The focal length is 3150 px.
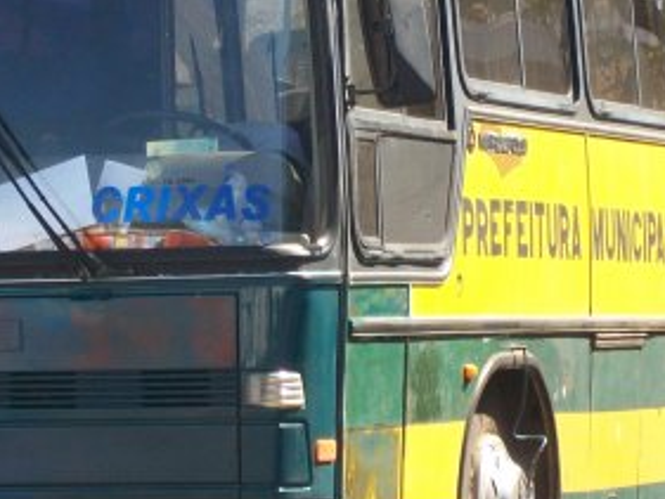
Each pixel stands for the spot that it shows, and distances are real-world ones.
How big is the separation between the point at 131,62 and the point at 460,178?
5.62 feet

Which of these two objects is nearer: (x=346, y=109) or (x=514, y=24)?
(x=346, y=109)

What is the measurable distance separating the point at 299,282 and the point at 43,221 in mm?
873

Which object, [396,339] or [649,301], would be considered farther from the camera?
[649,301]

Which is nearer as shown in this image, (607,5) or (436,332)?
(436,332)

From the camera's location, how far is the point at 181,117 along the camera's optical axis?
10336 millimetres

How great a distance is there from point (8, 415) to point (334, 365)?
3.59ft

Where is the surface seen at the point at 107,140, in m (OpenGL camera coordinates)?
(-0.74, 0.36, -10.36)

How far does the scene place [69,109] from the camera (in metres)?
10.4

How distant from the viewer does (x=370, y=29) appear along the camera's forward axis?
10590 mm

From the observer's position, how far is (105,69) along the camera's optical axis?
10449mm

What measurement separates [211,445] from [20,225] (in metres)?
0.98

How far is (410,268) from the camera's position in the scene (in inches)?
438

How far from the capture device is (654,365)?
45.4ft

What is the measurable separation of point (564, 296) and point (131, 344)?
295 cm

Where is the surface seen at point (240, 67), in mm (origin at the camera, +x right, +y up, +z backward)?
(-305, 601, -10391)

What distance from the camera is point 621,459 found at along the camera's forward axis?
13397 mm

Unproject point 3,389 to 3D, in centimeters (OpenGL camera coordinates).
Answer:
(-109, -46, -1044)

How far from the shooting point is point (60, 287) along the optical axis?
33.8 ft

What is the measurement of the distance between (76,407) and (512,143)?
262 cm

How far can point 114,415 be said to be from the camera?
1031 cm
